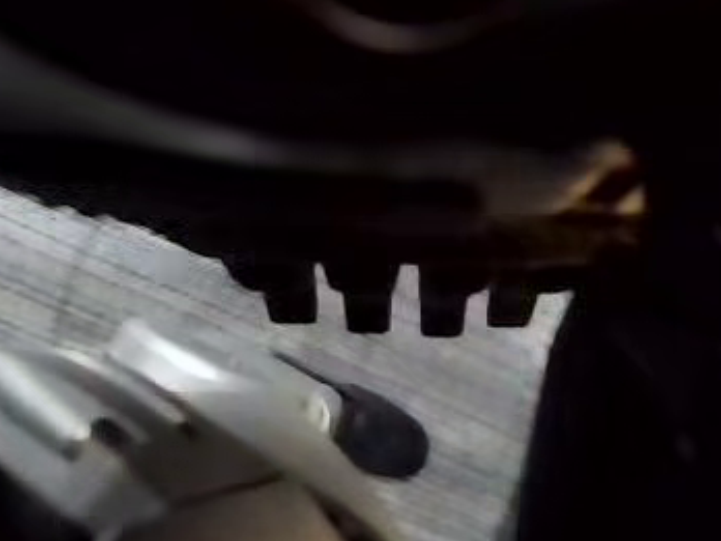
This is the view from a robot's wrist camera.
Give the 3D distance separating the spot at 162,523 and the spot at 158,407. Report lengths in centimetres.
3.9
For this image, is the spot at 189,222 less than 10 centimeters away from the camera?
Yes
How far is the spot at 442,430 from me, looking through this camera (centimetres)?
61.0
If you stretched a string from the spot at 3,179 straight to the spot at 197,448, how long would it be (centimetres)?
5.9
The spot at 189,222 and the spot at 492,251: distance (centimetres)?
3.5
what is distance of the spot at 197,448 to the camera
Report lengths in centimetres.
11.0
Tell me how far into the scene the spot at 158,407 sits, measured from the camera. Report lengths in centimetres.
11.8
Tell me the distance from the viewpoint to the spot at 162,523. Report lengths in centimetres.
8.1
